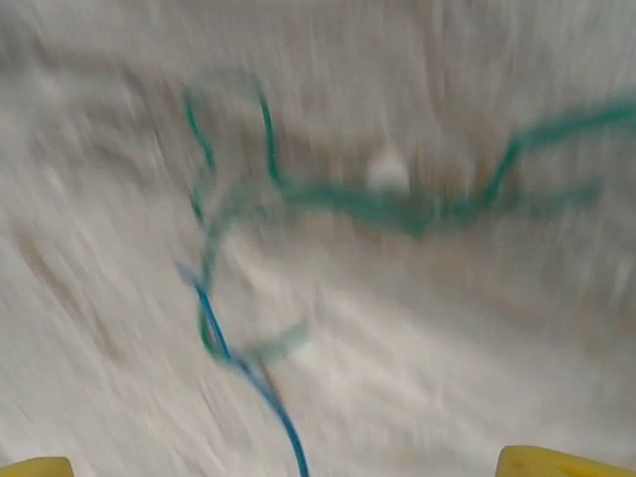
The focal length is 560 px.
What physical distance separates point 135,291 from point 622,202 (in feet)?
0.752

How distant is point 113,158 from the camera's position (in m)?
0.315

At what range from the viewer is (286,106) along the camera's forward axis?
28.8 cm

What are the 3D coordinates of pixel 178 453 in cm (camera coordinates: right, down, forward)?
(-6.7, 10.4, 25.8)

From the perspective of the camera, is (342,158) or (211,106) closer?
(342,158)

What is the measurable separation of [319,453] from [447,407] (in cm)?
5.9

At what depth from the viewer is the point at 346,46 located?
0.940 feet

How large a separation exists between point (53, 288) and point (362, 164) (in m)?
0.186

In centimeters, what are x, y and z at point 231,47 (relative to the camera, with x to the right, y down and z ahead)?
(-4.8, -10.5, 30.8)

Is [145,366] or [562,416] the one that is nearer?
[562,416]

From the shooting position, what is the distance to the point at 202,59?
0.312m

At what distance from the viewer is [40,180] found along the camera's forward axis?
0.327 metres

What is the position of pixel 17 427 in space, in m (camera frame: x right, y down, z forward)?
(-0.166, 0.104, 0.289)

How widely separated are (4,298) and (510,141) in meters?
0.286

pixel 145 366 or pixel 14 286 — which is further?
pixel 14 286

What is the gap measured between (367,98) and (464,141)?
0.170 feet

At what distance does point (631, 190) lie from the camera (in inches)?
9.08

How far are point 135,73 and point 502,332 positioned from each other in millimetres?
246

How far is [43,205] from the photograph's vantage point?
0.322 metres

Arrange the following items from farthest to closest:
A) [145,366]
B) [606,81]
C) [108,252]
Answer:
[108,252] → [145,366] → [606,81]

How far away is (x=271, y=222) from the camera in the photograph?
275 mm

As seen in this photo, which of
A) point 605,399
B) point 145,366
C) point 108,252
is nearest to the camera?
point 605,399

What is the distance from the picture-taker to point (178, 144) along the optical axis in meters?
0.303
